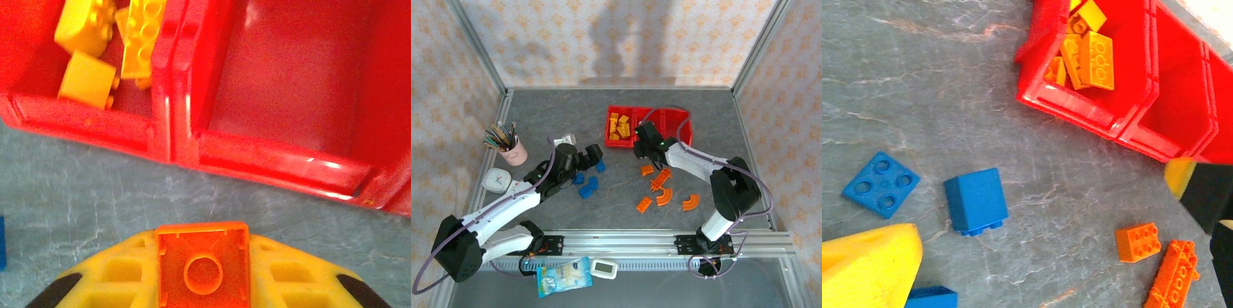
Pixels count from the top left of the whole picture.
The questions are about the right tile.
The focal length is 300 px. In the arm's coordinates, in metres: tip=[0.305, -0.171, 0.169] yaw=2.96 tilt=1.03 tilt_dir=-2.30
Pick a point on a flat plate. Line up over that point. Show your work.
Flat plate: pixel (881, 183)
Going straight down, the gripper lands at: (920, 239)
Error right in the picture ≈ -0.034 m
Error up in the picture ≈ 0.032 m
Picture right, in the arm's axes = (cos(yaw), sin(yaw)) = (cos(2.96), sin(2.96)) = (-0.984, 0.181)
Picture up, in the arm's axes = (-sin(yaw), cos(yaw)) = (-0.181, -0.984)
Move = error right · picture right + error up · picture up = -0.034 · (-0.984, 0.181) + 0.032 · (-0.181, -0.984) = (0.028, -0.038) m
Goal = tip + move = (0.305, -0.171) + (0.028, -0.038) = (0.333, -0.209) m
Distance to move = √(0.028² + (-0.038)²) = 0.047 m
Lined up to begin with (within 0.02 m)? 0.047 ≥ 0.02, so no
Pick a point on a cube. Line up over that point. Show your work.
Cube: pixel (976, 200)
Going straight down, the gripper lands at: (920, 239)
Error right in the picture ≈ 0.025 m
Error up in the picture ≈ 0.025 m
Picture right, in the arm's axes = (cos(yaw), sin(yaw)) = (cos(2.96), sin(2.96)) = (-0.984, 0.181)
Picture up, in the arm's axes = (-sin(yaw), cos(yaw)) = (-0.181, -0.984)
Move = error right · picture right + error up · picture up = 0.025 · (-0.984, 0.181) + 0.025 · (-0.181, -0.984) = (-0.029, -0.020) m
Goal = tip + move = (0.305, -0.171) + (-0.029, -0.020) = (0.276, -0.191) m
Distance to move = √((-0.029)² + (-0.020)²) = 0.035 m
Lined up to begin with (within 0.02 m)? 0.035 ≥ 0.02, so no
